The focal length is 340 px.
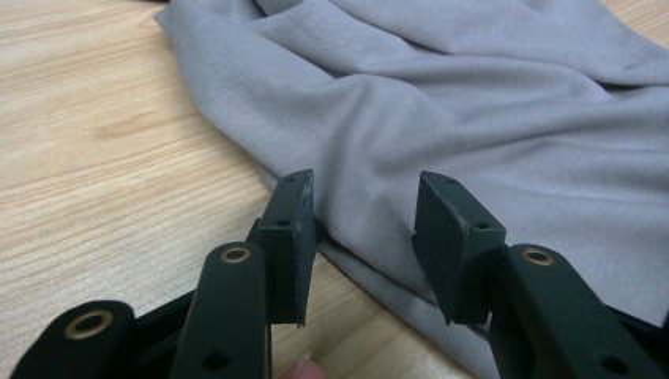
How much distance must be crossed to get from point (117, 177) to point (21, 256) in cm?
3.4

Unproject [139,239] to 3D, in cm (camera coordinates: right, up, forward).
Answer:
(-6.0, -1.6, 10.5)

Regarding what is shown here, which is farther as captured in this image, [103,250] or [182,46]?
[182,46]

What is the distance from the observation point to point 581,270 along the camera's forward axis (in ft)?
0.330

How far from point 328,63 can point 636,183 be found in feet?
0.416

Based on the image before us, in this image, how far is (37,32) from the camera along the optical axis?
0.145 meters

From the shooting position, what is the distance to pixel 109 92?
0.435 feet

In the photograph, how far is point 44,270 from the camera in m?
0.097

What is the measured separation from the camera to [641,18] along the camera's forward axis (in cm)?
20.5

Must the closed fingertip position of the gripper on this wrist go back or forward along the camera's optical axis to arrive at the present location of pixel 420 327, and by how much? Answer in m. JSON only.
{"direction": "back", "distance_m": 0.022}

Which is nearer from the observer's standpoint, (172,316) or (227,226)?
(172,316)

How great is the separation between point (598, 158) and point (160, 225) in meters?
0.157

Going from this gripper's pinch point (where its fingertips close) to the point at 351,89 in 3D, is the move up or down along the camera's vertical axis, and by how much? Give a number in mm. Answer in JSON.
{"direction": "up", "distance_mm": 42}

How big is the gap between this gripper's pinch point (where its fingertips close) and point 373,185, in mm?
11

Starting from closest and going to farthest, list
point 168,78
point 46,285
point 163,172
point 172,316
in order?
point 172,316
point 46,285
point 163,172
point 168,78

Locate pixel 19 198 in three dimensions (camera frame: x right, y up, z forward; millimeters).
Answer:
(-99, -3, 107)

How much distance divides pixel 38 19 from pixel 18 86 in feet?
0.137

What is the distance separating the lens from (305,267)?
0.266 ft

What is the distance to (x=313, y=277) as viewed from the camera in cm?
10.3

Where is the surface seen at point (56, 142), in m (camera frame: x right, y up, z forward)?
(-0.097, 0.016, 0.118)

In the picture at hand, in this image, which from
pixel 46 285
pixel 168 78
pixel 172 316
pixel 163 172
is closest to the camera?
pixel 172 316

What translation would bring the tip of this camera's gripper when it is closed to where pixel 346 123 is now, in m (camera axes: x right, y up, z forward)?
(-0.006, 0.029, 0.004)

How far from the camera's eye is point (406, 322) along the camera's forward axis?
9.4 cm

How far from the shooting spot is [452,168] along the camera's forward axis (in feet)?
0.393

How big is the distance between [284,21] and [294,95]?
5.4 centimetres

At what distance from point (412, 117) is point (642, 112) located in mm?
108

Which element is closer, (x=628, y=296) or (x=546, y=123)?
(x=628, y=296)
